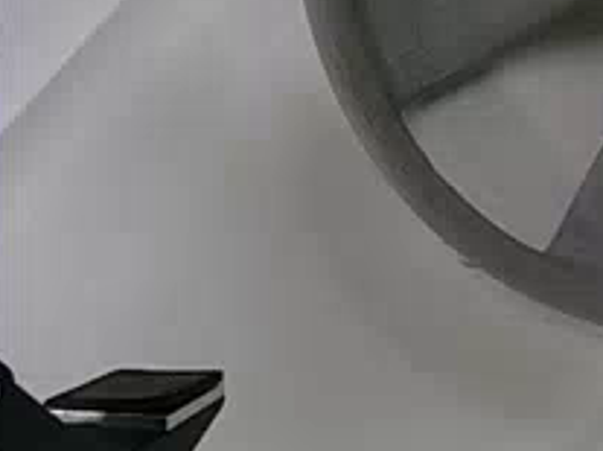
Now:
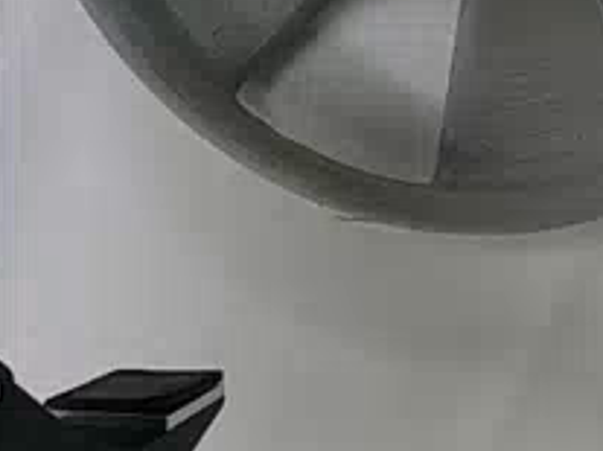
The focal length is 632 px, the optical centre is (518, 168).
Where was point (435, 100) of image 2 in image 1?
[576, 171]
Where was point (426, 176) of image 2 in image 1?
[543, 243]
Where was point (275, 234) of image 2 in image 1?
[388, 244]
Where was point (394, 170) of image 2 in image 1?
[515, 223]
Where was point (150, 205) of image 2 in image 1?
[287, 181]
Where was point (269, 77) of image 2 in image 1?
[432, 101]
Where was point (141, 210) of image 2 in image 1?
[278, 183]
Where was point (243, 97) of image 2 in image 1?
[406, 114]
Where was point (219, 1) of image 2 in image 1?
[420, 27]
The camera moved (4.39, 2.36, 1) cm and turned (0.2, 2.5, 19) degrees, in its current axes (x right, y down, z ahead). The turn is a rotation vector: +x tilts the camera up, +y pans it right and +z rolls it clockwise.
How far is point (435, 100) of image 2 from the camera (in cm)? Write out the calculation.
Match in image 1: (576, 171)
Lens distortion: small
Corrected for the turn = (576, 171) rotated by (-0.2, -2.5, -19) degrees = (547, 159)
Parallax in x = 547 − 435 = 112 px
Pixels from centre = 547 − 518 = 29 px
Depth = (focal length × move right − pixels from centre × move ahead) ÷ parallax = (632 × 4.39 − 29 × 1) ÷ 112 = (2774.48 − 29) ÷ 112 = 2745.48 ÷ 112 = 24.5 cm
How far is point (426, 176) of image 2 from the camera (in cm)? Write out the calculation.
Match in image 1: (543, 243)
Lens distortion: small
Corrected for the turn = (543, 243) rotated by (-0.2, -2.5, -19) degrees = (539, 237)
Parallax in x = 539 − 426 = 113 px
Pixels from centre = 539 − 518 = 21 px
Depth = (focal length × move right − pixels from centre × move ahead) ÷ parallax = (632 × 4.39 − 21 × 1) ÷ 113 = (2774.48 − 21) ÷ 113 = 2753.48 ÷ 113 = 24.4 cm
